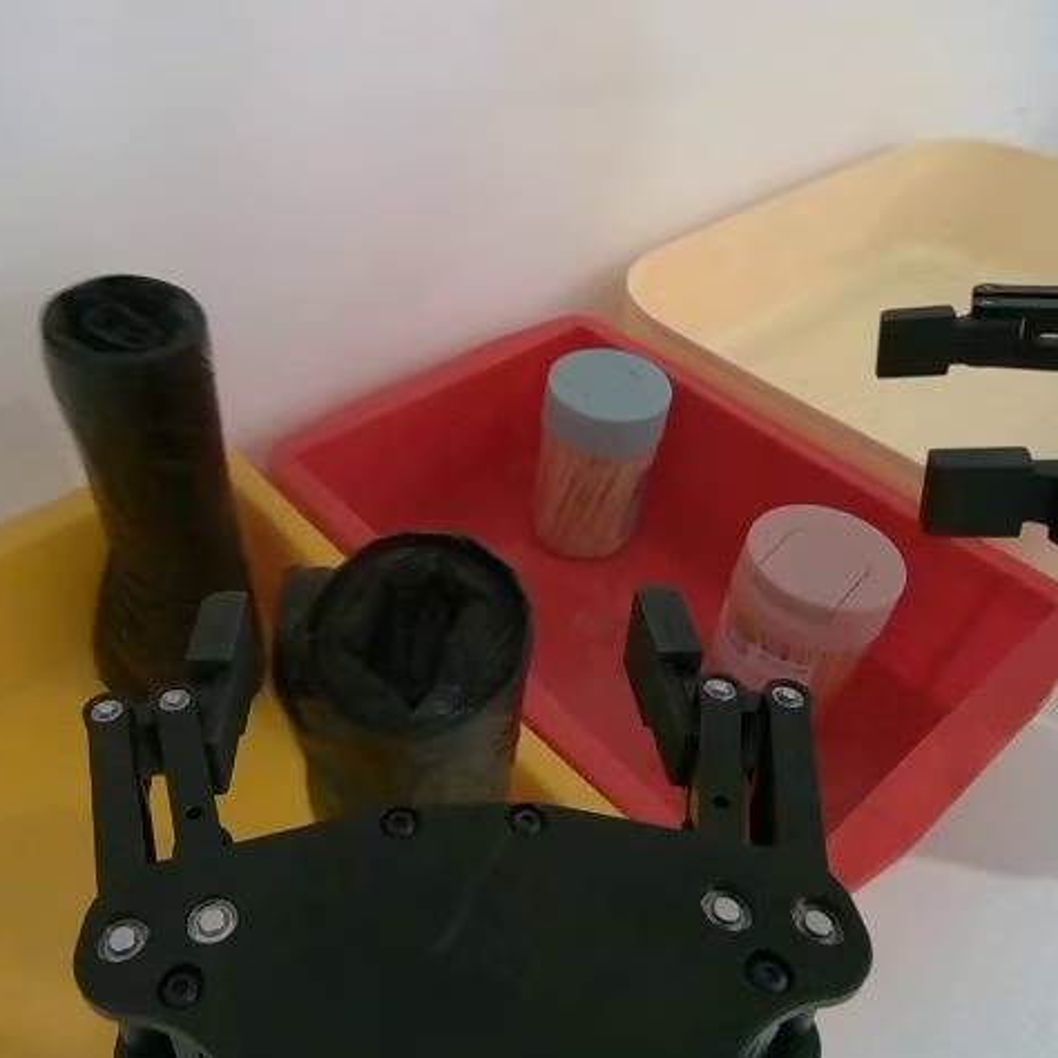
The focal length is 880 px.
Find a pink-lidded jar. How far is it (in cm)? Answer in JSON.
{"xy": [820, 579], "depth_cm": 28.1}
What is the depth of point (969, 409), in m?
0.488
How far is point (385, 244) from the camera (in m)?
0.353
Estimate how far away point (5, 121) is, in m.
0.237
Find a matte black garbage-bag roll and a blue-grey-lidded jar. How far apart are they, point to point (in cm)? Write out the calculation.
Matte black garbage-bag roll: pixel (126, 335), depth ≈ 23.5 cm
Blue-grey-lidded jar: pixel (606, 396), depth ≈ 35.3 cm
Offset in the image plane ≈ 15.5 cm
Depth offset = 35.3 − 23.5 = 11.8 cm
Distance = √(offset in the image plane² + depth offset²) = √(15.5² + 11.8²) = 19.5 cm
